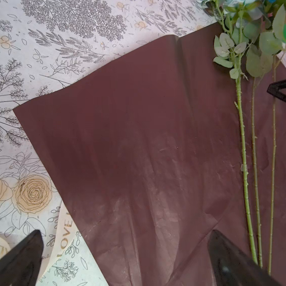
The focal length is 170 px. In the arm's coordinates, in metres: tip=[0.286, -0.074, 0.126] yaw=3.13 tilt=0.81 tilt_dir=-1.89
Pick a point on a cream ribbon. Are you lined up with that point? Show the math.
Cream ribbon: at (66, 229)
Going straight down, the gripper lands at: (94, 217)
Error right in the image ≈ -0.031 m
Error up in the image ≈ -0.010 m
Image right, in the arm's axes = (cos(yaw), sin(yaw)) = (cos(3.13), sin(3.13)) = (-1.000, 0.012)
Image up, in the arm's axes = (-sin(yaw), cos(yaw)) = (-0.012, -1.000)
Move = error right × image right + error up × image up = -0.031 × (-1.000, 0.012) + (-0.010) × (-0.012, -1.000) = (0.031, 0.010) m
Target = tip + move = (0.286, -0.074) + (0.031, 0.010) = (0.317, -0.064) m
Length of the move = √(0.031² + 0.010²) = 0.033 m
Lined up (within 0.02 m)? 0.033 ≥ 0.02, so no
